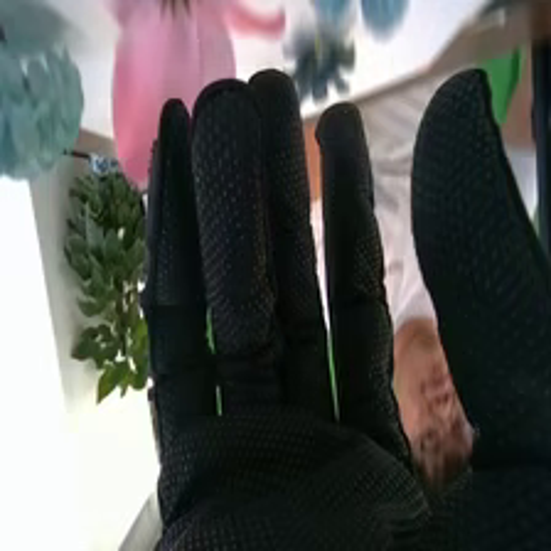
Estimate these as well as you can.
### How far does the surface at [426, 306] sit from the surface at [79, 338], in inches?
101.8 inches

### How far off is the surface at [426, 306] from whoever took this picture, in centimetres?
67.6 centimetres

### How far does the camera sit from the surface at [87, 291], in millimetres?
2354 millimetres

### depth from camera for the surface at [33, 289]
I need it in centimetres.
197.8 centimetres

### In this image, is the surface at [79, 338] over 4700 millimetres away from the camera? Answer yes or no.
no

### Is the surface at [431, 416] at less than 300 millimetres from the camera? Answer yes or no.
no

